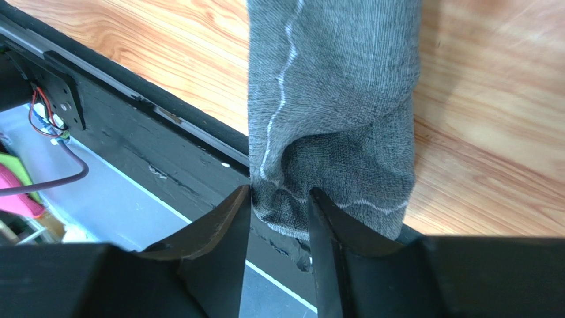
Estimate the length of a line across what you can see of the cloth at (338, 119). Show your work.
Real span ≈ 7.6 cm
Edges: (248, 119), (412, 119)
Span in the image = 412 - 248 = 164 px
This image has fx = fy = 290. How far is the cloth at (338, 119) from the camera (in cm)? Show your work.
Depth = focal length * real span / span in the image = 290 * 7.6 / 164 = 13.4 cm
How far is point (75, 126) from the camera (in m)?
0.355
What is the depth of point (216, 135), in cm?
23.8
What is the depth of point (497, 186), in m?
0.140
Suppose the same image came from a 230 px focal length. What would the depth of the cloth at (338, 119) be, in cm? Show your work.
Depth = focal length * real span / span in the image = 230 * 7.6 / 164 = 10.7 cm
